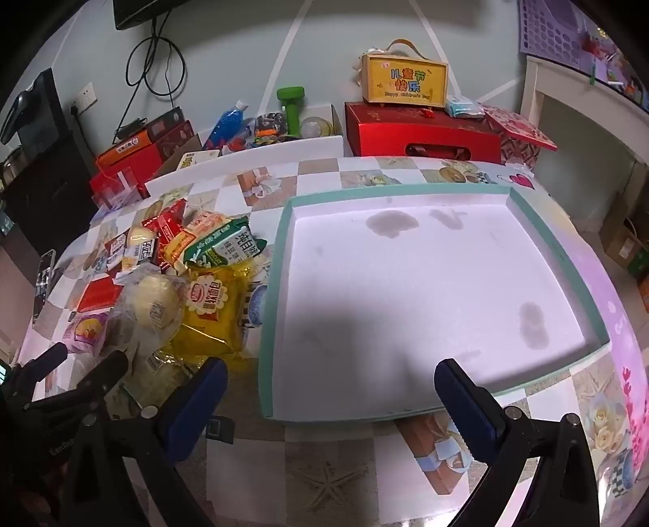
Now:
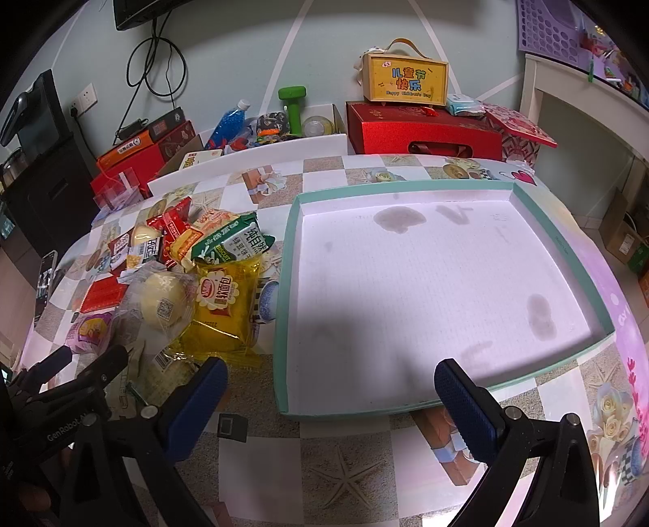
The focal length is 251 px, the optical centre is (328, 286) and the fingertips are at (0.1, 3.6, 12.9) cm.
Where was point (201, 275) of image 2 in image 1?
[191, 279]
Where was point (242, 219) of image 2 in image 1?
[233, 223]
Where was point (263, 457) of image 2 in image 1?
[249, 458]
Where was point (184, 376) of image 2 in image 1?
[173, 378]
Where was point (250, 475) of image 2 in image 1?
[236, 476]
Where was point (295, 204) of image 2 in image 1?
[287, 207]
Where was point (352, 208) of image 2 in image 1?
[344, 212]
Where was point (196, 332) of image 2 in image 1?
[185, 335]
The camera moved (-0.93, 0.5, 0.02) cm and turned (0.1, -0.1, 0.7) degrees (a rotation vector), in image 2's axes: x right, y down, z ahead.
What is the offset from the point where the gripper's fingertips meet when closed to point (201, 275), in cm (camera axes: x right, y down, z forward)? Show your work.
Match in image 1: (191, 279)
Lens distortion: too large to triangulate
Depth by eye ≈ 18.9 cm
Right of the camera ≈ -10.6 cm
Down from the camera ≈ -0.9 cm
From the fingertips = (right, down, depth) - fingertips = (-10.6, -0.9, 18.9) - (0.1, 3.6, 12.9) = (-10.7, -4.5, 6.0) cm
Would closing now pinch that exact spot? no
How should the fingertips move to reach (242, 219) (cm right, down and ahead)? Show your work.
Match in image 1: (233, 223)
Lens distortion: small
Corrected for the turn = (233, 223) rotated by (-0.1, 0.1, -0.7) degrees = (233, 225)
Shift in x = 233 - 242 = -9 px, too small to triangulate
Depth by eye ≈ 22.4 cm
Right of the camera ≈ -8.3 cm
Down from the camera ≈ -6.4 cm
From the fingertips = (right, down, depth) - fingertips = (-8.3, -6.4, 22.4) - (0.1, 3.6, 12.9) = (-8.4, -10.0, 9.5) cm
Would closing now pinch that exact spot? no
